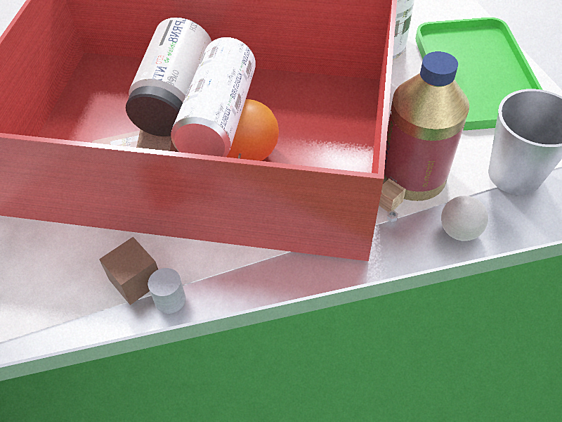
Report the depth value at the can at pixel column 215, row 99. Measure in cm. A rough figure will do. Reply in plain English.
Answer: In this image, the depth of the can at pixel column 215, row 99 is roughly 52 cm.
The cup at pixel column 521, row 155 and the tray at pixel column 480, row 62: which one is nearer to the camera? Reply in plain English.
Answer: For the cup at pixel column 521, row 155 versus the tray at pixel column 480, row 62, closer to the camera is the cup.
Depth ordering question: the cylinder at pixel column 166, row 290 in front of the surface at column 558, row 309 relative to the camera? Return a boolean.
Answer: true
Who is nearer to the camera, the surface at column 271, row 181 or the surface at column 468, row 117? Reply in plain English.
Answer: Measured from the camera, the closer of the surface at column 271, row 181 and the surface at column 468, row 117 is the surface at column 271, row 181.
